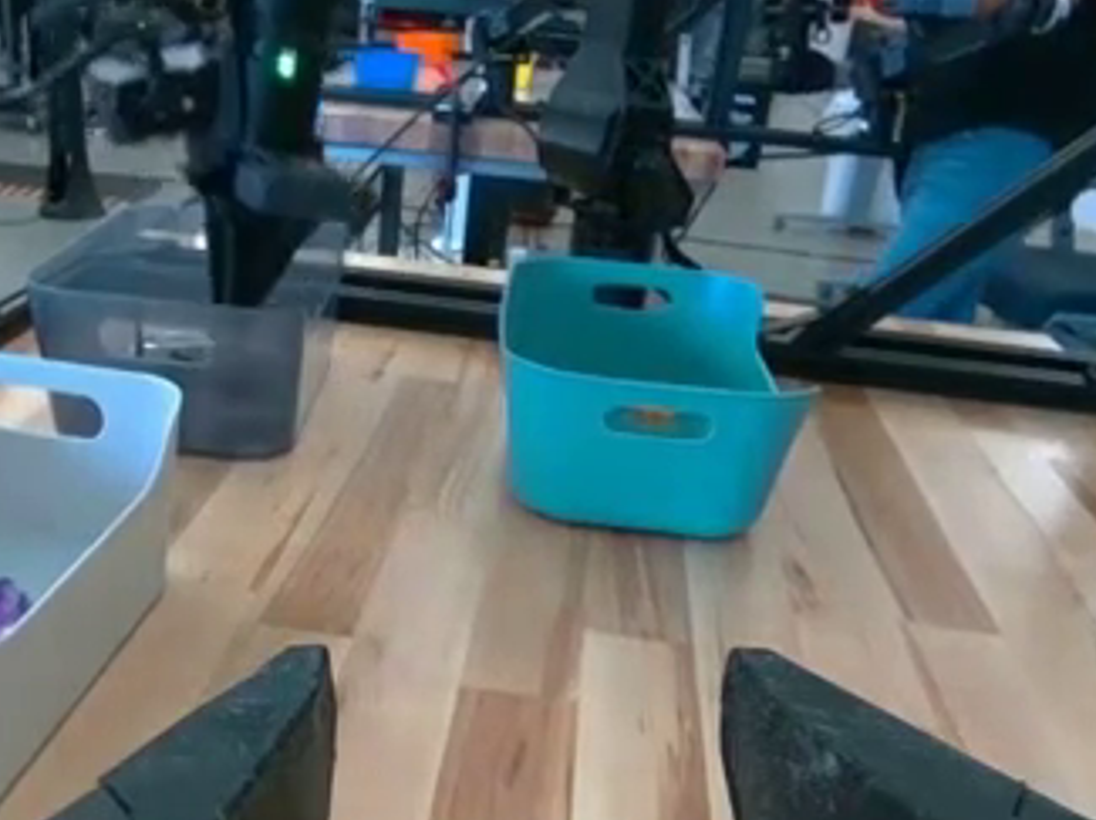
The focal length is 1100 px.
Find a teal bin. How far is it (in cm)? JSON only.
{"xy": [652, 416], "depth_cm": 49.4}
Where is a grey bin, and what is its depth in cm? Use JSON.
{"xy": [119, 305], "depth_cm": 51.6}
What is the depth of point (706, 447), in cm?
48.3
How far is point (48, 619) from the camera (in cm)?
33.3
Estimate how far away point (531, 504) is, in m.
0.524
